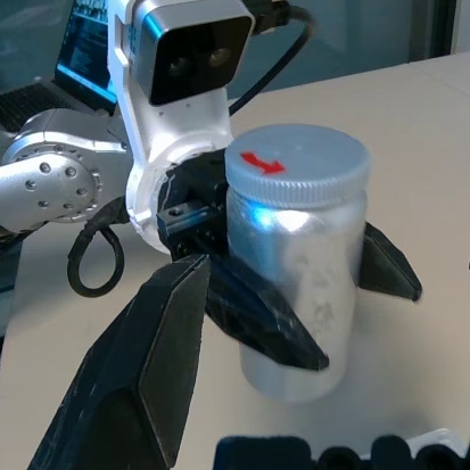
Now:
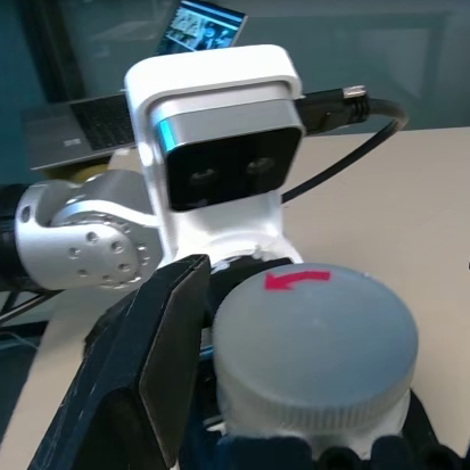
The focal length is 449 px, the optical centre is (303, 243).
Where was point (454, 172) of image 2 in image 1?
[386, 106]
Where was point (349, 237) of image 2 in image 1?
hidden
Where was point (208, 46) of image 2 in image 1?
hidden
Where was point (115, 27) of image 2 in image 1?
[14, 16]
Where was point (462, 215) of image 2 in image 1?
[400, 142]
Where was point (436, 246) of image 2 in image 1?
[380, 172]
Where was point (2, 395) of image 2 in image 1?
out of view
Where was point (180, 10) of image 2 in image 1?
out of view
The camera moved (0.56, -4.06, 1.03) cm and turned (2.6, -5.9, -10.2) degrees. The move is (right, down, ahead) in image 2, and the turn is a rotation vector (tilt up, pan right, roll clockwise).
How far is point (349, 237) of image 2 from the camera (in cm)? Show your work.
In image 1: hidden, so can't triangulate
Depth by eye ~ 50.8 cm
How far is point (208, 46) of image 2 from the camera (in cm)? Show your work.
In image 1: hidden, so can't triangulate
Depth by eye ~ 68.0 cm
